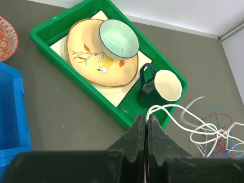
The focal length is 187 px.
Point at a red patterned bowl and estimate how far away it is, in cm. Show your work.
Pixel: (0, 35)
Endpoints: (4, 18), (4, 61)
Size in the image = 61 - 18 = 43 px
Physical size ≈ 8.5 cm
Depth = focal length * physical size / size in the image = 187 * 8.5 / 43 = 37.0 cm
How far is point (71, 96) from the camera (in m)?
0.439
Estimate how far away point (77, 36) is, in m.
0.462
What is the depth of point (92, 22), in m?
0.494
